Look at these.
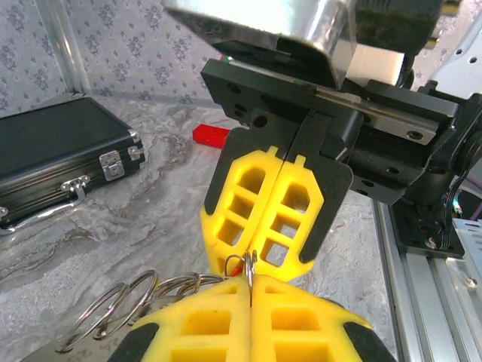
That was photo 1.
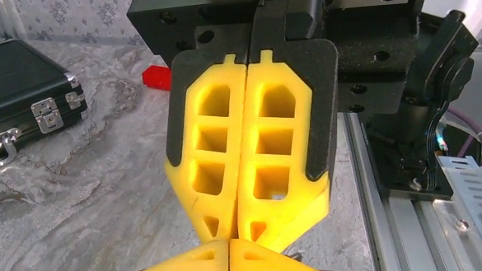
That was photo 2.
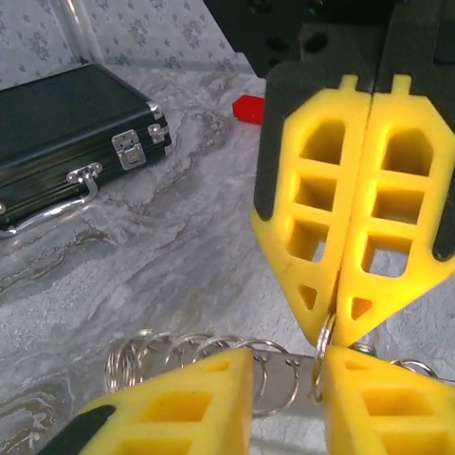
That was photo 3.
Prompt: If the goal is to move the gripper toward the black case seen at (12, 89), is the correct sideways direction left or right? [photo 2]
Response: left

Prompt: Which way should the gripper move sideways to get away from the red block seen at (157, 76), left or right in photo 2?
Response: right

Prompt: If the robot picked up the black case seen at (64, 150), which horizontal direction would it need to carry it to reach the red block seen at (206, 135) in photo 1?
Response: right

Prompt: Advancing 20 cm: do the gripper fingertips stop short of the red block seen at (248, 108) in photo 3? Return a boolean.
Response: true

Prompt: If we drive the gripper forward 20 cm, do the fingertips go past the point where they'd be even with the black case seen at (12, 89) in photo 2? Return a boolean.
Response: false

